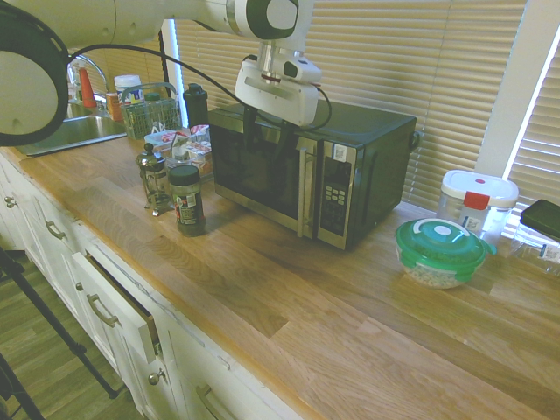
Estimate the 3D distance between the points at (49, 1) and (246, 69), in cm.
41.5
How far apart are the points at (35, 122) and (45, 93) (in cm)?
2.7
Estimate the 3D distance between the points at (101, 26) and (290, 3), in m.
0.298
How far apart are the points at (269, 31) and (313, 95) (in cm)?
13.7
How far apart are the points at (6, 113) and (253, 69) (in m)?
0.485
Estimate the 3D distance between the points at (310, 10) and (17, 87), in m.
0.485
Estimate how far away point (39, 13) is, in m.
0.331
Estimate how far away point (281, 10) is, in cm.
54.6
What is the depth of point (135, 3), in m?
0.383
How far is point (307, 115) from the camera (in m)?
0.641
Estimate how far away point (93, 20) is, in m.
0.367
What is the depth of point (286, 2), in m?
0.546
